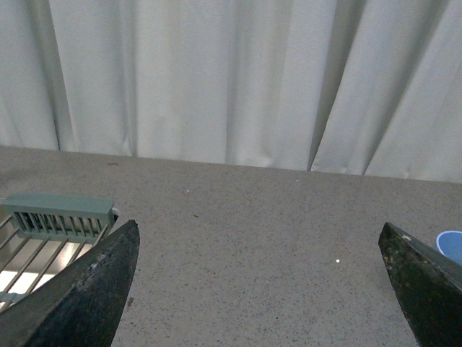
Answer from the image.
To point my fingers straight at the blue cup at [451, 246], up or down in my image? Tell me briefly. Down, in the image.
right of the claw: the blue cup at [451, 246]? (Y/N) Y.
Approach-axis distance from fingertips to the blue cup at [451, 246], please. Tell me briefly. 184 mm or so.
